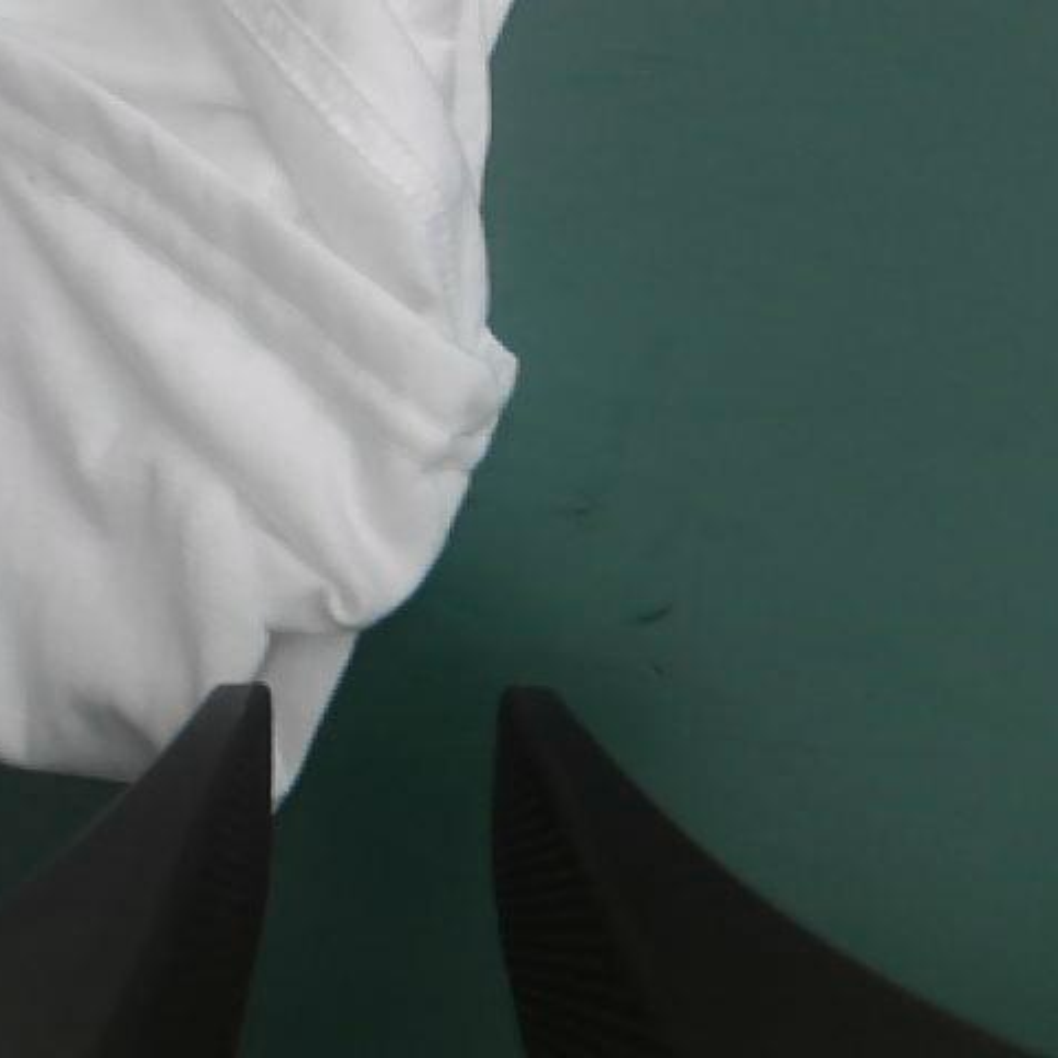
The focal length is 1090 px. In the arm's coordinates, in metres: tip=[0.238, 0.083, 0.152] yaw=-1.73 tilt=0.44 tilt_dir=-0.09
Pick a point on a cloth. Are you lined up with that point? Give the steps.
Cloth: pixel (91, 380)
Spot straight below the gripper: (387, 692)
Gap right in the picture: about -0.052 m
Gap up in the picture: about 0.052 m
Picture right, in the arm's axes = (cos(yaw), sin(yaw)) = (cos(-1.73), sin(-1.73)) = (-0.159, -0.987)
Picture up, in the arm's axes = (-sin(yaw), cos(yaw)) = (0.987, -0.159)
Move = gap right * picture right + gap up * picture up = -0.052 * (-0.159, -0.987) + 0.052 * (0.987, -0.159) = (0.060, 0.043) m
Target = tip + move = (0.238, 0.083) + (0.060, 0.043) = (0.298, 0.126) m
Length of the move = sqrt(0.060^2 + 0.043^2) = 0.074 m
Lined up (within 0.02 m)? 0.074 >= 0.02, so no
